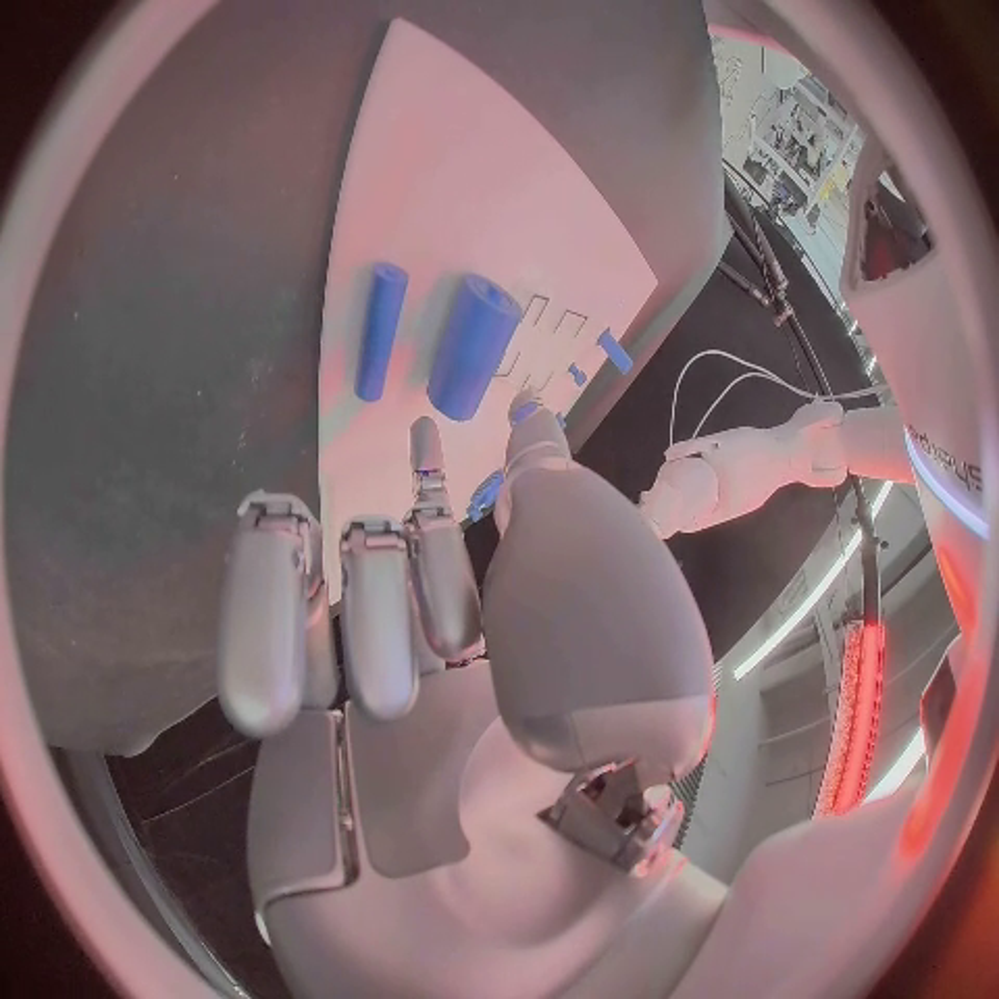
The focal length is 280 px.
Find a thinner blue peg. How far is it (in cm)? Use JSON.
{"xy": [381, 331], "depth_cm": 10.0}
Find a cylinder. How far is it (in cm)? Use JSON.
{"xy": [471, 346], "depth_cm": 13.0}
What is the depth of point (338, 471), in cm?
16.4
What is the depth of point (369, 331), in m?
0.100
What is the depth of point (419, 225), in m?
0.091
